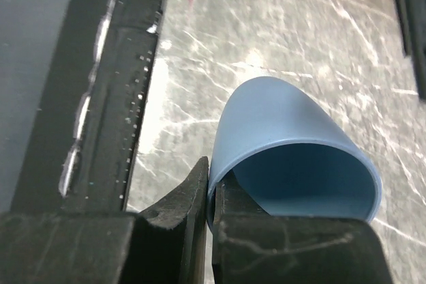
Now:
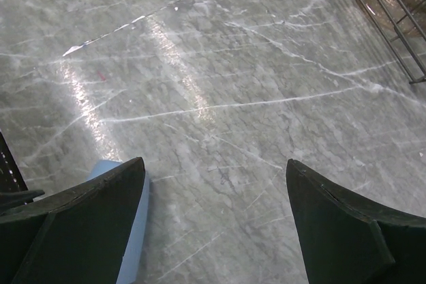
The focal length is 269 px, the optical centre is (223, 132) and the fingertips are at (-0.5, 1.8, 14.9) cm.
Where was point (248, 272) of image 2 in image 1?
out of view
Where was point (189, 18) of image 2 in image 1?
[346, 102]
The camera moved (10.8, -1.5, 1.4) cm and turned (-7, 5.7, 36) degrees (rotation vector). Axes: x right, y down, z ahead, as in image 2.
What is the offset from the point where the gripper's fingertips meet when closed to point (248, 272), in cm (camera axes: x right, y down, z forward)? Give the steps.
Match in image 1: out of view, so can't triangulate
Estimated depth ≈ 30.1 cm
Right of the camera = (x − centre x) × depth ÷ focal length = (248 − 223) × 30.1 ÷ 269 = 2.8 cm
Down from the camera = (y − centre y) × depth ÷ focal length = (272 − 132) × 30.1 ÷ 269 = 15.7 cm
From the fingertips = (right, down, depth) − fingertips = (2.8, 15.7, 30.1) − (-0.5, 1.8, 14.9) = (3.3, 13.9, 15.2) cm
Between the fingers? no
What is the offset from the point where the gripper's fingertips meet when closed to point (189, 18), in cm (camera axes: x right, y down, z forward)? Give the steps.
Match in image 1: (346, 102)
Lens distortion: small
Corrected for the turn = (346, 102) rotated by (7, -5.7, -36) degrees = (270, 12)
Disparity in x = 270 − 189 = 81 px
Pixels from centre = 270 − 223 = 47 px
Depth = (focal length × move right − pixels from centre × move ahead) ÷ disparity = (269 × 10.8 − 47 × 1.4) ÷ 81 = (2905.2 − 65.8) ÷ 81 = 2839.4 ÷ 81 = 35.1 cm
Right of the camera = (x − centre x) × depth ÷ focal length = (189 − 223) × 35.1 ÷ 269 = -4.4 cm
Down from the camera = (y − centre y) × depth ÷ focal length = (18 − 132) × 35.1 ÷ 269 = -14.9 cm
From the fingertips = (right, down, depth) − fingertips = (-4.4, -14.9, 35.1) − (-0.5, 1.8, 14.9) = (-3.9, -16.7, 20.2) cm
Between the fingers? no
